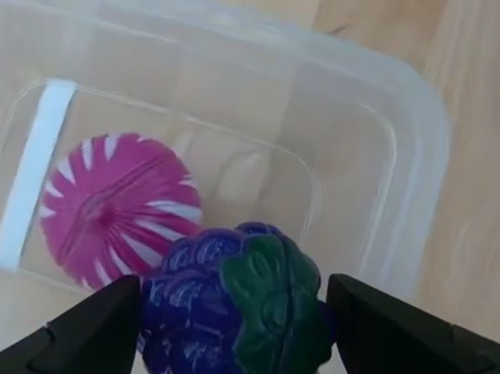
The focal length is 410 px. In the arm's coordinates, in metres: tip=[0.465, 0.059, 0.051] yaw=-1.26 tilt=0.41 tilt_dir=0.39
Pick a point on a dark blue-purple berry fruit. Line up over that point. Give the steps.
Dark blue-purple berry fruit: at (240, 322)
Spot straight below the gripper: (238, 295)
Offset right in the picture: about -0.001 m
Offset up in the picture: about -0.004 m
Picture right, in the arm's axes = (cos(yaw), sin(yaw)) = (cos(-1.26), sin(-1.26)) = (0.306, -0.952)
Picture up, in the arm's axes = (-sin(yaw), cos(yaw)) = (0.952, 0.306)
Move = offset right * picture right + offset up * picture up = -0.001 * (0.306, -0.952) + (-0.004) * (0.952, 0.306) = (-0.004, 0.000) m
Target = tip + move = (0.465, 0.059) + (-0.004, 0.000) = (0.461, 0.059) m
Distance to move = sqrt((-0.004)^2 + 0.000^2) = 0.004 m
Lined up before the move (within 0.02 m)? 0.004 < 0.02, so yes
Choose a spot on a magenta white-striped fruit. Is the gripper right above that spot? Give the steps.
Magenta white-striped fruit: at (117, 210)
Spot straight below the gripper: (238, 295)
Offset right in the picture: about -0.038 m
Offset up in the picture: about 0.025 m
Picture right, in the arm's axes = (cos(yaw), sin(yaw)) = (cos(-1.26), sin(-1.26)) = (0.306, -0.952)
Picture up, in the arm's axes = (-sin(yaw), cos(yaw)) = (0.952, 0.306)
Move = offset right * picture right + offset up * picture up = -0.038 * (0.306, -0.952) + 0.025 * (0.952, 0.306) = (0.012, 0.044) m
Target = tip + move = (0.465, 0.059) + (0.012, 0.044) = (0.477, 0.103) m
Distance to move = sqrt(0.012^2 + 0.044^2) = 0.046 m
Lined up (within 0.02 m)? 0.046 >= 0.02, so no
